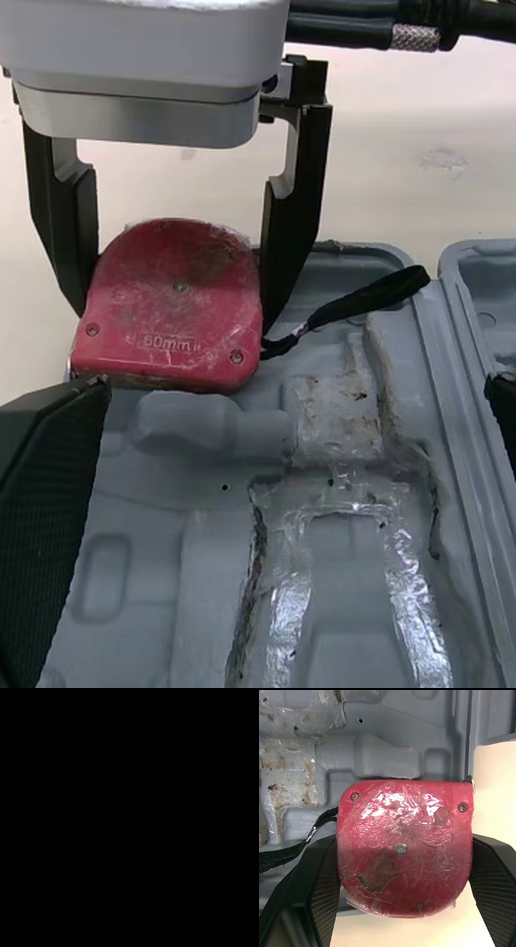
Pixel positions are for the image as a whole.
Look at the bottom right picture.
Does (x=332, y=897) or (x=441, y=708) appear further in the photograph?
(x=441, y=708)

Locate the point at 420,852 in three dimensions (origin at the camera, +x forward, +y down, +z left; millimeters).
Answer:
(84, 13, -13)

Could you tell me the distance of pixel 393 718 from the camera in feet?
0.346

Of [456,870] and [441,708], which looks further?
[441,708]

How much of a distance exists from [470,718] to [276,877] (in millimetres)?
123

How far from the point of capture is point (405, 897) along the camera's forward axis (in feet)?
0.274

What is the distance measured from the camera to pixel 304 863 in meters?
0.070

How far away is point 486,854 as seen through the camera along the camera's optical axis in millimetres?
80

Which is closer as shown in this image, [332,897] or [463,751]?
[332,897]

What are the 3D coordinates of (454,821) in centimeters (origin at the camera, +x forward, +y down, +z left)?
(8.5, 0.1, -2.7)

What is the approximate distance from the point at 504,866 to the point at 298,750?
0.095 meters

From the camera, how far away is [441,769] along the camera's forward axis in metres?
0.115

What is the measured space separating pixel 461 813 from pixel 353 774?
5.1 cm

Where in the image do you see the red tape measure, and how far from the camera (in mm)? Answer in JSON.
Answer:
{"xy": [405, 850], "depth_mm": 84}

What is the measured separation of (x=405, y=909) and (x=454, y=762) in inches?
3.04

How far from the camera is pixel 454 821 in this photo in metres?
0.085

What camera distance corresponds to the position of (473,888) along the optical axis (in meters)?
0.091

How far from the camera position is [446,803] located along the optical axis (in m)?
0.086
